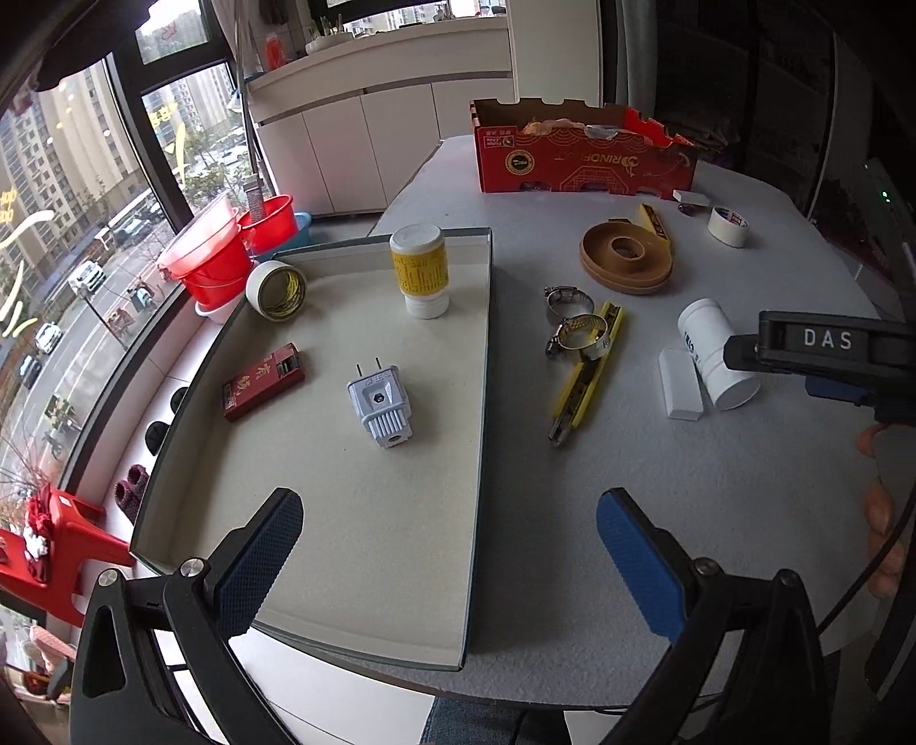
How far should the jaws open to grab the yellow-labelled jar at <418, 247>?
around 3.4 centimeters
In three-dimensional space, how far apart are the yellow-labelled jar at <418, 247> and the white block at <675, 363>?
around 18.2 centimeters
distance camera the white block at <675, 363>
around 19.8 centimeters
